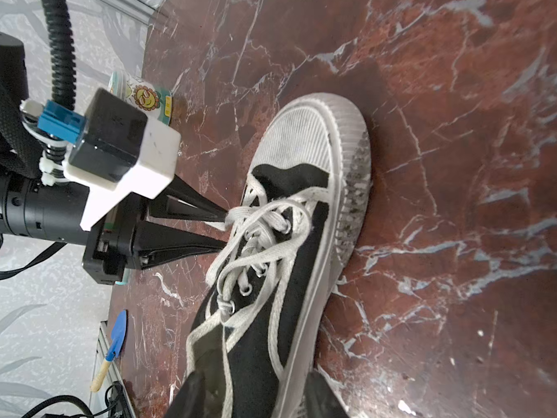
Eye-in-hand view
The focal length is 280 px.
<question>L/R offset to the white toe cap at 302,133 from the tips?</question>
<answer>Right: 0.034 metres</answer>
<question>find the forward offset of the white toe cap at 302,133 from the fingertips along the tool axis</question>
<answer>0.115 metres</answer>
<question>Which direction, up or down in its own view, must the hand go to point right at the white toe cap at 302,133?</question>
<answer>Up</answer>
